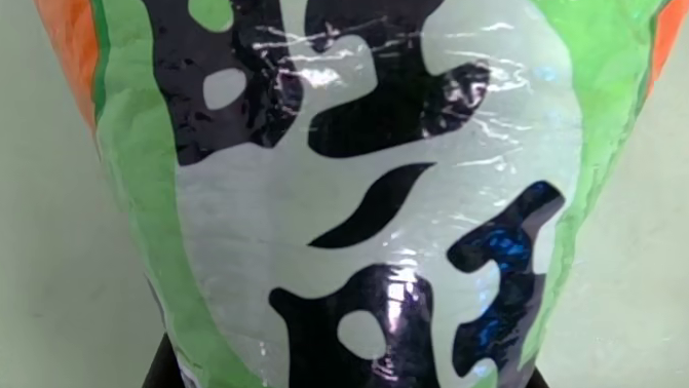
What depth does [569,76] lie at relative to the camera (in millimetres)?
59

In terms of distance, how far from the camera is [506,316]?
0.064 metres

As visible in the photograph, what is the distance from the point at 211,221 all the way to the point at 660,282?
0.142m

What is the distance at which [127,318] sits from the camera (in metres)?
0.163

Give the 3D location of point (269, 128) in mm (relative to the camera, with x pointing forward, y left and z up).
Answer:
(57, 6, 5)

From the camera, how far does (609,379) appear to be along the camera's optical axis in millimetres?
167

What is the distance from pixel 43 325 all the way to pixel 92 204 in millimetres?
34

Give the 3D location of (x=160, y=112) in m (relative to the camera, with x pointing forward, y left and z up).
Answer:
(0.058, 0.016, 0.007)

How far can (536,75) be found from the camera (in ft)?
0.191

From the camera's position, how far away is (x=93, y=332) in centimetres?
16.2

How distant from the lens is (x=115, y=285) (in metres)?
0.164

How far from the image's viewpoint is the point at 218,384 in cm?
6.5

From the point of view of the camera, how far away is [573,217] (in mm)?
65

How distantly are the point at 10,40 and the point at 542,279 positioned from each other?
0.508ft

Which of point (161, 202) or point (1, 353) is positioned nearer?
point (161, 202)

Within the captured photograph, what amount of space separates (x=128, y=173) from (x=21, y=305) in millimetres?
123

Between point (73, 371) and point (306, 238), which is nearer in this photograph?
point (306, 238)

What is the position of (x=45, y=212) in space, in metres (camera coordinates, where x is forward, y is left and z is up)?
(0.164, 0.077, -0.005)

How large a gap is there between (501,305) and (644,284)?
0.121 metres

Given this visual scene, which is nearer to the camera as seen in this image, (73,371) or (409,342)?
(409,342)
